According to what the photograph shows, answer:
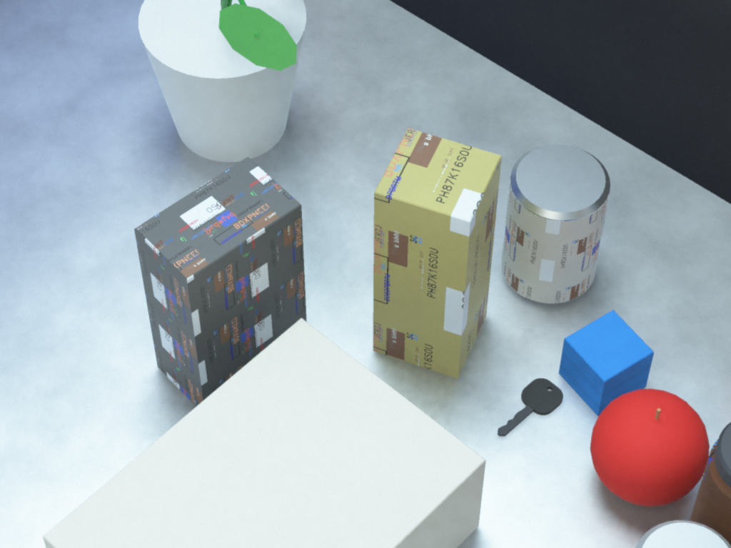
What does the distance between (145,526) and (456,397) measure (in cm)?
27.9

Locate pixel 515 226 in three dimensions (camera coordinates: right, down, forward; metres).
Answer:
(0.112, -0.035, 1.270)

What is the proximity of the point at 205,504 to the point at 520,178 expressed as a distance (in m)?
0.343

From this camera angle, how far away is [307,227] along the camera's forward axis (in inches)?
53.80

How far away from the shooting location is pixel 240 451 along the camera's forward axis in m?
1.133

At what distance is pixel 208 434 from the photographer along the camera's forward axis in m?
1.141

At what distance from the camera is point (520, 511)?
1.208m

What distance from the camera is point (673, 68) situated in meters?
1.570

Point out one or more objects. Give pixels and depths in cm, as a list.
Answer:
- key (535, 402): 126.0 cm
- box (433, 250): 116.8 cm

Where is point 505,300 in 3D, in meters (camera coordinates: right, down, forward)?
(0.109, 0.021, 1.322)

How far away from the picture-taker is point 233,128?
1.365 meters

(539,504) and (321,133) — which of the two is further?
(321,133)

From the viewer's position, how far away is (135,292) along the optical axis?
1.327 meters

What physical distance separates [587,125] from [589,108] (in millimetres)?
261

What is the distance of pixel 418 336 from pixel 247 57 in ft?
0.787

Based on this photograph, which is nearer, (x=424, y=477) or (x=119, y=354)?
(x=424, y=477)

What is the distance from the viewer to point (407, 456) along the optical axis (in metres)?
1.131

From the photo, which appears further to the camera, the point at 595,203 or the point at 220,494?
the point at 595,203
